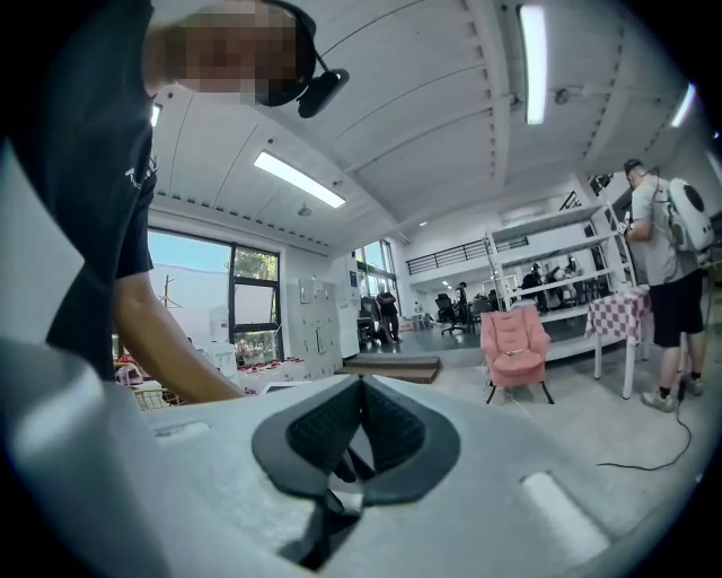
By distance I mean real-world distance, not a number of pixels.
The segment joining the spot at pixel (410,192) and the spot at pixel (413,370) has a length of 2.88 m.
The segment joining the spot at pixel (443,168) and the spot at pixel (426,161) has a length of 0.33 m.
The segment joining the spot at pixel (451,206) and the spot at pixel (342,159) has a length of 1.94 m.
